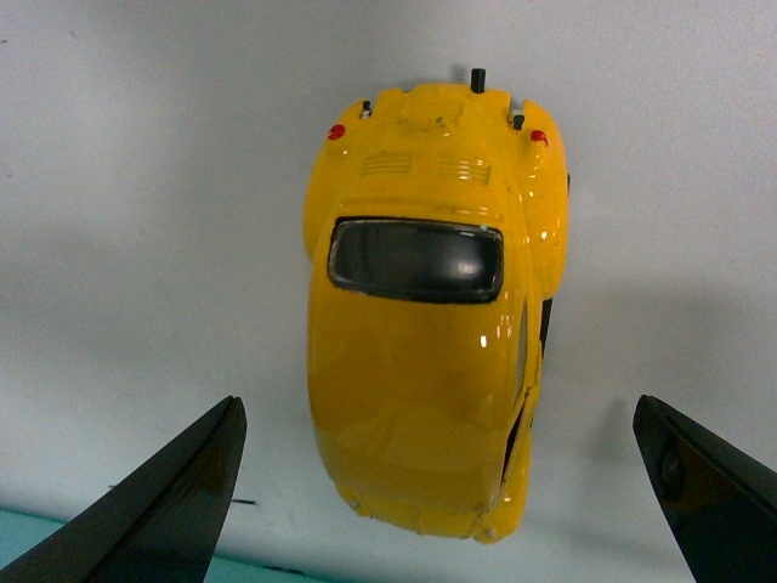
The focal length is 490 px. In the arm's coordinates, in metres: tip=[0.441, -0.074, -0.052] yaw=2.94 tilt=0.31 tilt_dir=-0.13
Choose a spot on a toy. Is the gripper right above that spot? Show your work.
Toy: at (435, 203)
Spot straight below the gripper: (430, 400)
Offset right in the picture ≈ 0.000 m
Offset up in the picture ≈ 0.047 m
Picture right, in the arm's axes = (cos(yaw), sin(yaw)) = (cos(2.94), sin(2.94)) = (-0.980, 0.200)
Picture up, in the arm's axes = (-sin(yaw), cos(yaw)) = (-0.200, -0.980)
Move = offset right × picture right + offset up × picture up = 0.000 × (-0.980, 0.200) + 0.047 × (-0.200, -0.980) = (-0.009, -0.046) m
Target = tip + move = (0.441, -0.074) + (-0.009, -0.046) = (0.432, -0.120) m
Distance to move = √((-0.009)² + (-0.046)²) = 0.047 m
Lined up (within 0.02 m)? 0.047 ≥ 0.02, so no
